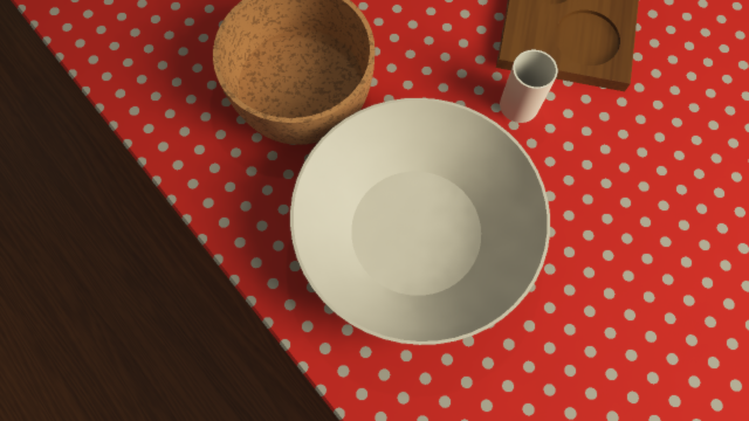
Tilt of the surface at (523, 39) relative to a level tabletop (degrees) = 0
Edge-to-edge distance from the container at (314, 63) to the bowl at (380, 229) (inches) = 0.3
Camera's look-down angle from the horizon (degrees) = 71
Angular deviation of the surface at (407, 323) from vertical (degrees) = 43
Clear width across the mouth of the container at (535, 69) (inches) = 1.1
